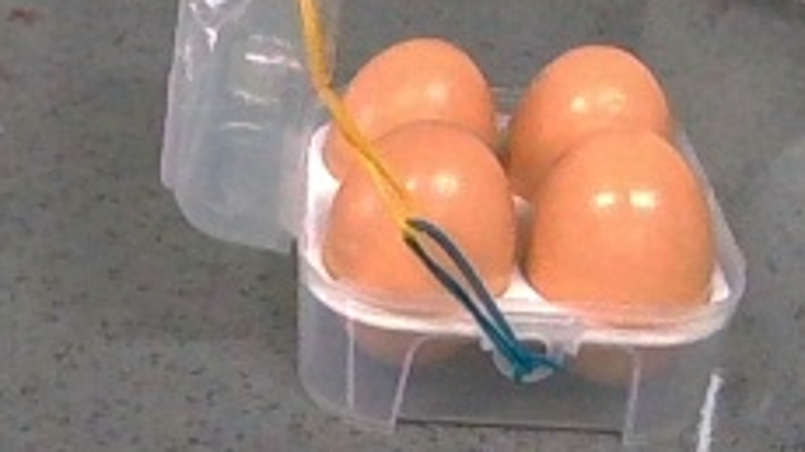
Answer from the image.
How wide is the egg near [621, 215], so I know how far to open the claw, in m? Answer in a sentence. In reality, the egg near [621, 215] is 0.040 m wide.
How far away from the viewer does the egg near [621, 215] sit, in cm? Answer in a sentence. Along the camera's viewing axis, the egg near [621, 215] is 30.2 cm out.
